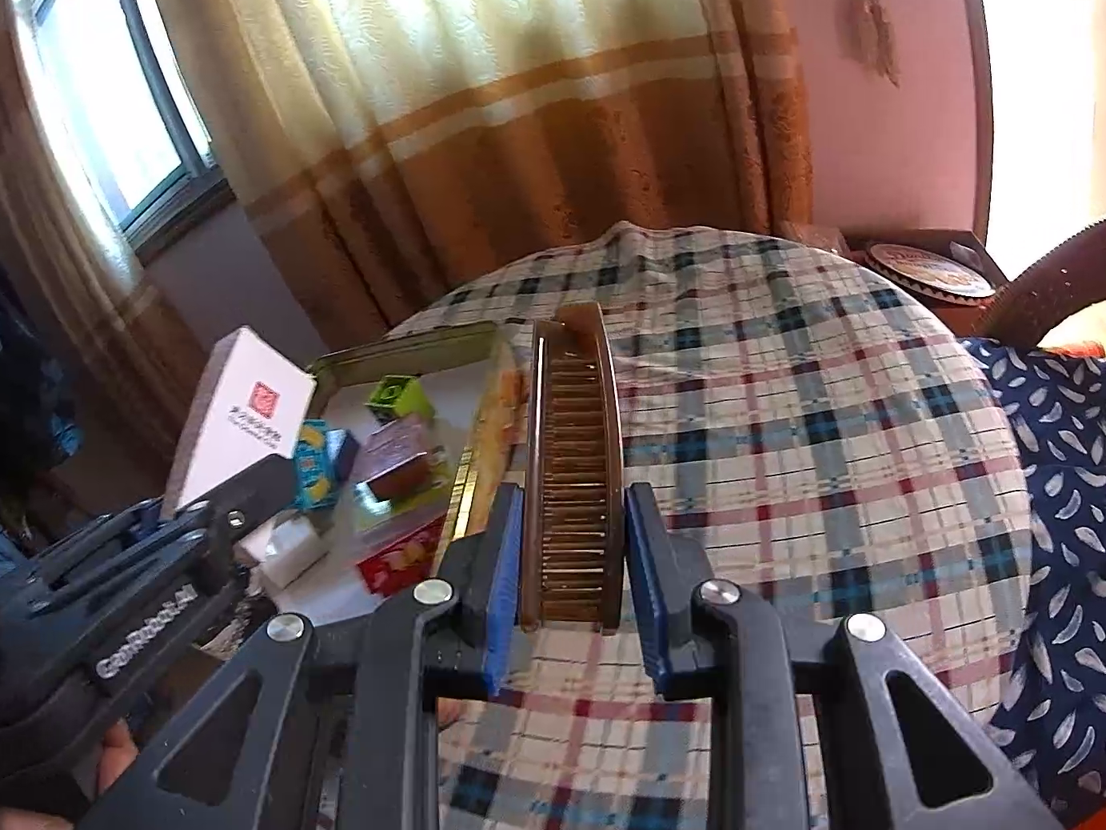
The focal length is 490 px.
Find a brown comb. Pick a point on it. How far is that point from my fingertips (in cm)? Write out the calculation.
Where the fingertips would meet: at (574, 507), depth: about 12.9 cm
Brown comb: at (571, 555), depth: about 11.0 cm
Forward = object depth - fingertip depth = 11.0 - 12.9 = -1.9 cm
Right of the fingertips: about -0.1 cm
Down from the fingertips: about 0.7 cm
Distance = sqrt(forward^2 + right^2 + down^2) = sqrt((-1.9)^2 + (-0.1)^2 + 0.7^2) = 2.0 cm
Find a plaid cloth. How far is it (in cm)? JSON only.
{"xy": [806, 421], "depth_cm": 27.1}
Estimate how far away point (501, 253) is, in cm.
81.8
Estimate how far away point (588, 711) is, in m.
0.184
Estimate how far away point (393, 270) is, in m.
0.836
